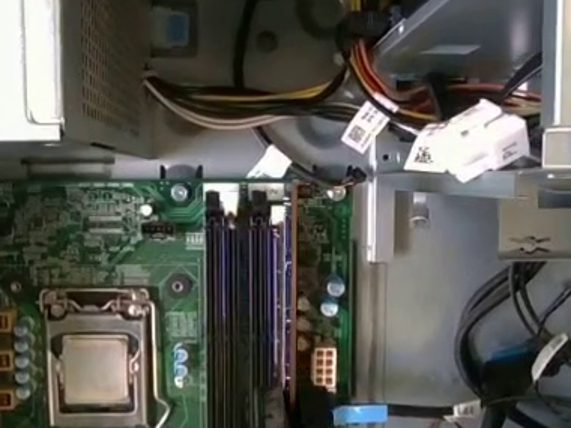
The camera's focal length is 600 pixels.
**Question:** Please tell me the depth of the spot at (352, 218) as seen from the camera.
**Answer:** 28.6 centimetres

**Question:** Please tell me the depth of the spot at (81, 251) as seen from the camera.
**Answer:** 26.8 centimetres

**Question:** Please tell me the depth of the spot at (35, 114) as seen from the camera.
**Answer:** 12.5 centimetres

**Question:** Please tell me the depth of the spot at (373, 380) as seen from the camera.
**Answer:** 30.1 centimetres

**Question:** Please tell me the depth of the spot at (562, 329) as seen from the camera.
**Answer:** 31.1 centimetres

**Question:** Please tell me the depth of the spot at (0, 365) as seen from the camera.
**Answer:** 26.1 centimetres

